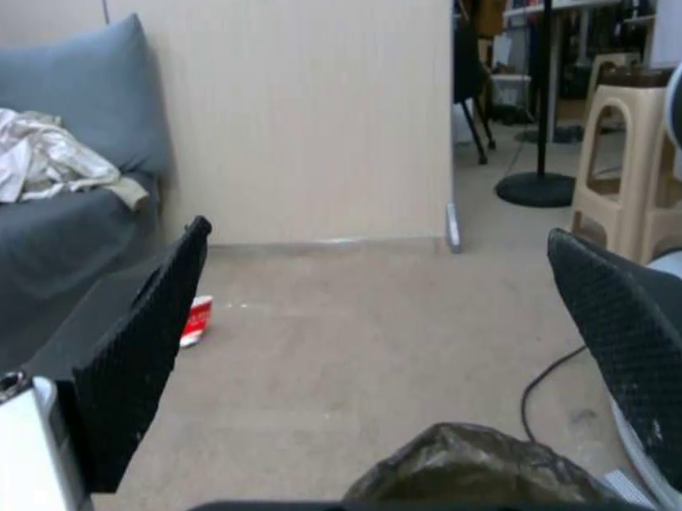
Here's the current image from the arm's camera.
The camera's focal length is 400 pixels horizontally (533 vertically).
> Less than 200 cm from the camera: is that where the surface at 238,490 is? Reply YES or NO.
YES
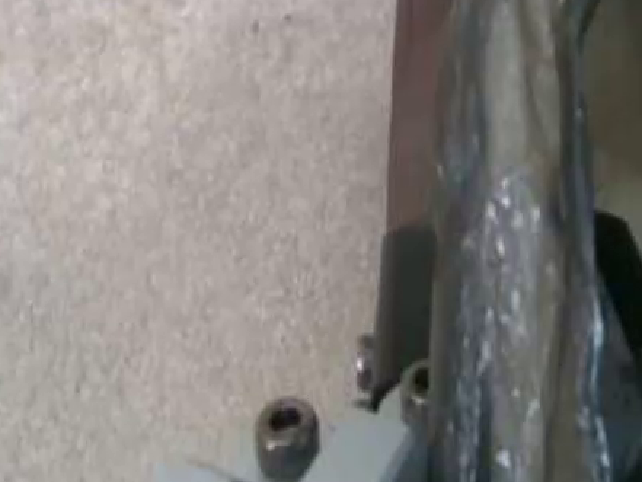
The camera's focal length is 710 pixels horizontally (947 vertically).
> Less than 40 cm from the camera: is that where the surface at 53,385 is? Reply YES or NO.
YES
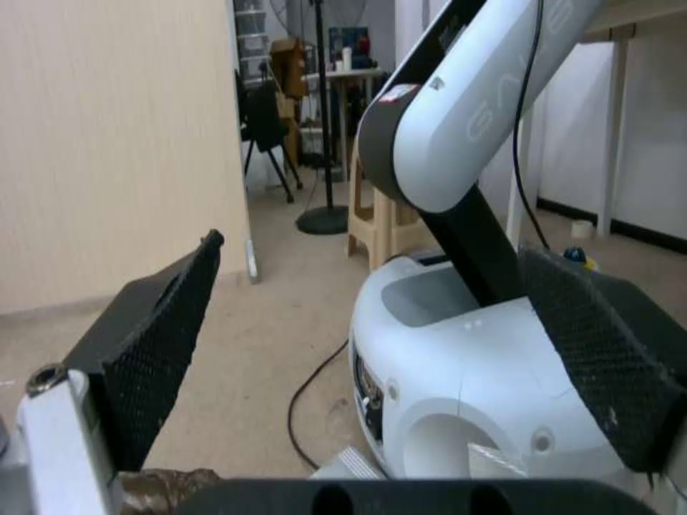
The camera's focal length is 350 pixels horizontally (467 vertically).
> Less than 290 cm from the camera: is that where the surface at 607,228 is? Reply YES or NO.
YES
